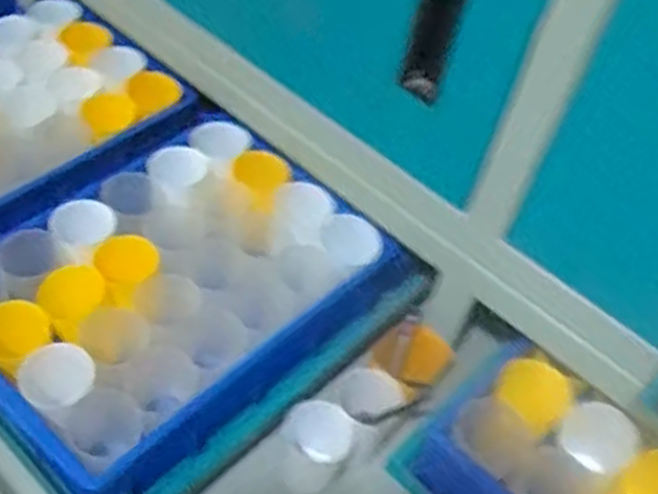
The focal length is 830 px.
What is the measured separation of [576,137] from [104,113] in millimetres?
566

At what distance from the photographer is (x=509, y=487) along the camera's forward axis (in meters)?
0.739

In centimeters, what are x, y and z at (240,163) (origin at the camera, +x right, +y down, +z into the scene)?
(-9.9, -9.2, 92.1)

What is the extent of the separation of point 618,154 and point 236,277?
36.6 centimetres

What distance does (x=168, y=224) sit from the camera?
2.850 feet

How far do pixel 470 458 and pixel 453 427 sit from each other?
0.030 metres

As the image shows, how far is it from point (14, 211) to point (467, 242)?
1.480 feet

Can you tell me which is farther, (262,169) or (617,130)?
(262,169)

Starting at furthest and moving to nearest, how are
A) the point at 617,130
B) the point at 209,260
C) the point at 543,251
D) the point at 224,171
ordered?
the point at 224,171 → the point at 209,260 → the point at 543,251 → the point at 617,130

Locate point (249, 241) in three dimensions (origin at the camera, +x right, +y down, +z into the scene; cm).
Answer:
(-8.7, -0.6, 89.6)

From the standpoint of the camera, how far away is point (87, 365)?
2.352 feet

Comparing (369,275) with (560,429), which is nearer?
(560,429)

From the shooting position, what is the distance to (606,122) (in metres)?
0.645

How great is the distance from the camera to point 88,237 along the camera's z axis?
33.20 inches

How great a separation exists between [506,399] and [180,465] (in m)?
0.308

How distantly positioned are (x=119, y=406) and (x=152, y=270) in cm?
13.6

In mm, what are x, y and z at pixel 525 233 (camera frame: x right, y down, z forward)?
(166, -11, 730)

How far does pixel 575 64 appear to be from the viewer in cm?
65.1

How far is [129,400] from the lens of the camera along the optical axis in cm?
73.1

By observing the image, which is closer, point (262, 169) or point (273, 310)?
point (273, 310)

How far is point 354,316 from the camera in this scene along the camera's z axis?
894 millimetres

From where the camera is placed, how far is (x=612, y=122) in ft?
2.113

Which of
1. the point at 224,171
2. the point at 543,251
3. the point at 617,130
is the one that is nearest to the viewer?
the point at 617,130
